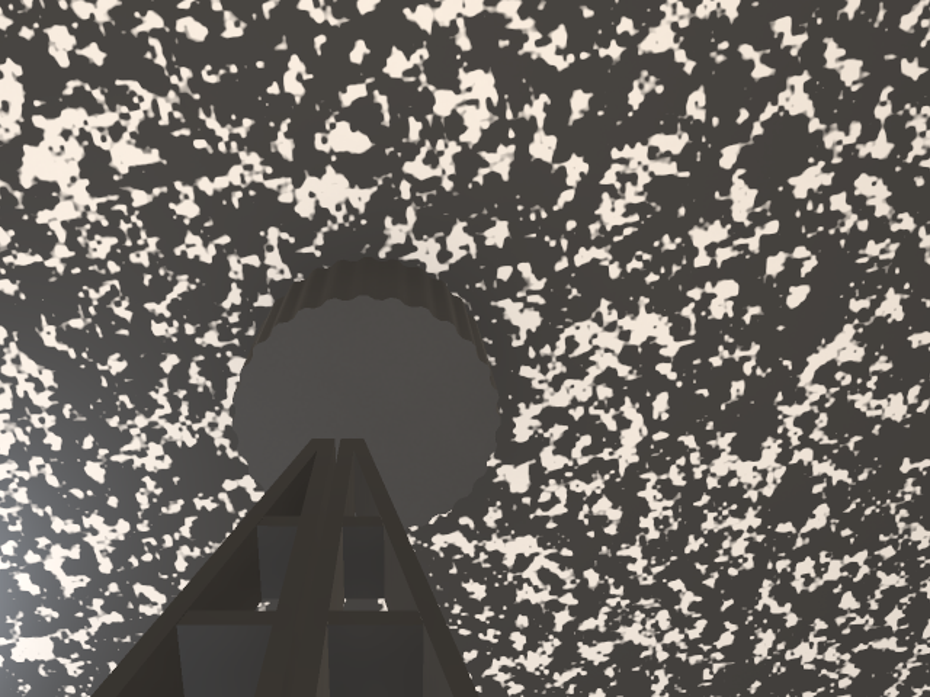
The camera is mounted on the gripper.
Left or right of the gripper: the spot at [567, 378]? right
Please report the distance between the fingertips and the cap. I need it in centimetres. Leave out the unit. 3.9
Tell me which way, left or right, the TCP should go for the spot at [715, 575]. right
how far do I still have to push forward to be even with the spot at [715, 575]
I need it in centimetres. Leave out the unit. 7.0
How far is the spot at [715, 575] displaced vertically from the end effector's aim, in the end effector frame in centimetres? down by 6.7
